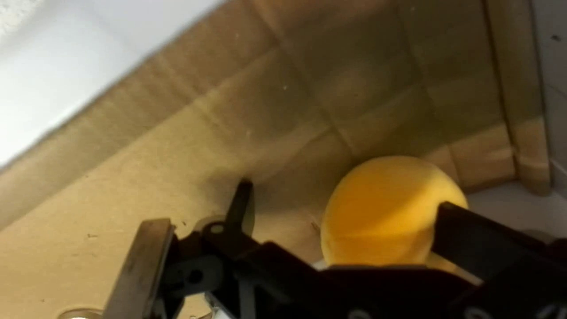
**Question:** What distance separates point (295, 128) from the camera?
**Answer:** The distance from the camera to point (295, 128) is 13.3 cm.

**Question:** How far from the camera would you say point (493, 176) is?
**Answer:** The distance from the camera to point (493, 176) is 16.2 cm.

**Question:** Let me know the depth of the orange plushy @ (385, 208).
**Answer:** The orange plushy @ (385, 208) is at a depth of 12.5 cm.

**Question:** Report the depth value at point (309, 29).
**Answer:** The camera is separated from point (309, 29) by 11.0 cm.

**Question:** How much distance separates the camera from point (549, 89)?
**Answer:** From the viewpoint of this photo, point (549, 89) is 11.7 cm away.

**Question:** What's the camera depth reading for point (256, 92)?
**Answer:** From the look of it, point (256, 92) is 12.3 cm from the camera.

**Question:** Can you tell how far point (245, 244) is from the camera?
**Answer:** The camera is separated from point (245, 244) by 10.5 cm.

**Question:** what is distance between point (549, 89) and the orange plushy @ (385, 208)
**Answer:** The real-world distance between point (549, 89) and the orange plushy @ (385, 208) is approximately 7.2 cm.

